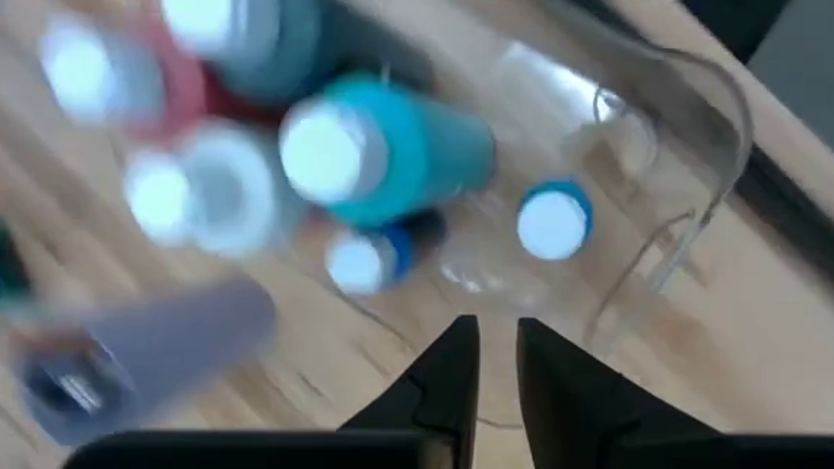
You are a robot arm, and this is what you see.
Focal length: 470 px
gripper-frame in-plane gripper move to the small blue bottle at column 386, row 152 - left 3.3 cm / up 3.2 cm
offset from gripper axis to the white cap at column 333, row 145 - left 4.7 cm / up 3.7 cm
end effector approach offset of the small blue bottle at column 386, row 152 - 6.9 cm
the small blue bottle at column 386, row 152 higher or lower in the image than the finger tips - higher
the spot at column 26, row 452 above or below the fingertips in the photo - below
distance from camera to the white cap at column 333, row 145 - 14.6 cm
